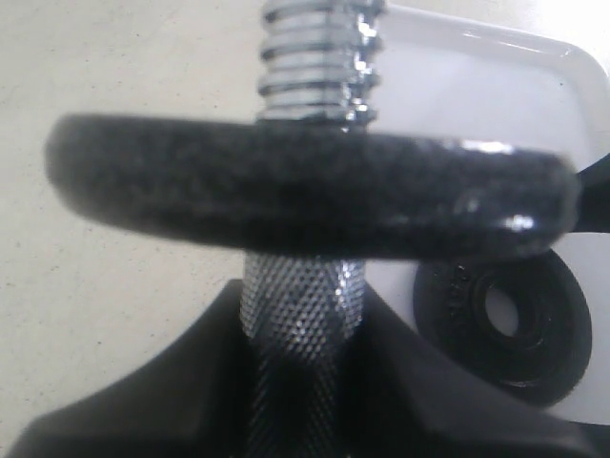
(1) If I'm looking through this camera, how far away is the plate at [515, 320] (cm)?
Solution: 23.6
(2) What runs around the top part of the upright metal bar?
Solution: Screw-like ridges (threads).
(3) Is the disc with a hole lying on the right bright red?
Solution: No, it's black.
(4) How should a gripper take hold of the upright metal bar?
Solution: Close firmly around its textured grip and keep it steady, as it may be heavy.
